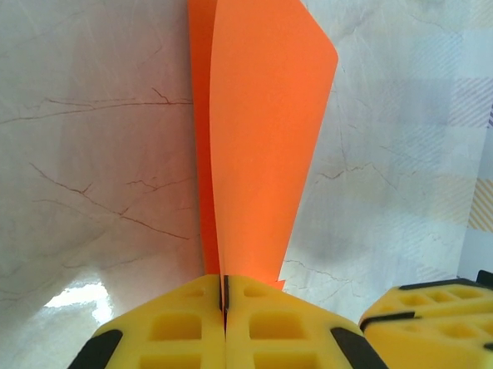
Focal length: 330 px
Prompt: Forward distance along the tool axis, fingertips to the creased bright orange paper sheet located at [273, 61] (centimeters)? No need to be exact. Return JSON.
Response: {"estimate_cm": 8}

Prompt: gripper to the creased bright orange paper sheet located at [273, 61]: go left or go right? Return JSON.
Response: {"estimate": "right"}

